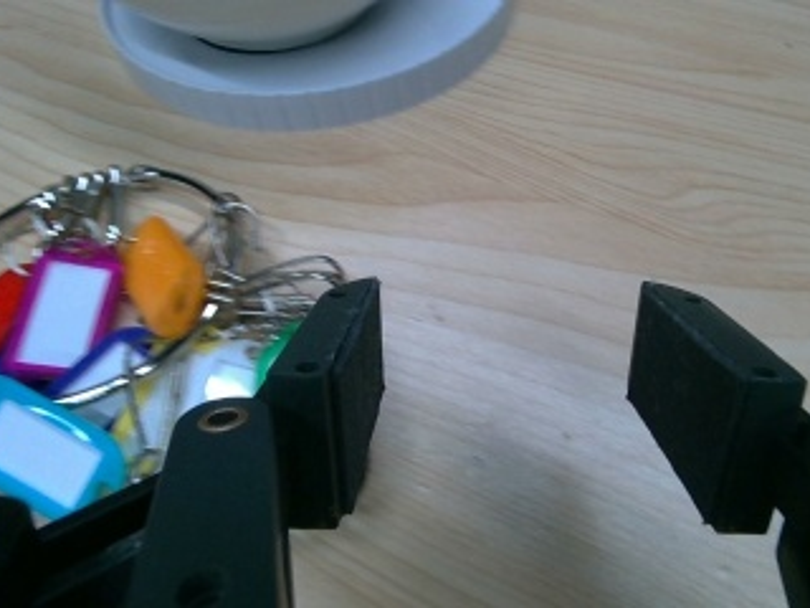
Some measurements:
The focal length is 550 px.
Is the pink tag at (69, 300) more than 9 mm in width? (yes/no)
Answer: Yes
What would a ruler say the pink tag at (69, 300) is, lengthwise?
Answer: 39 mm
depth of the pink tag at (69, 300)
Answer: 146 mm
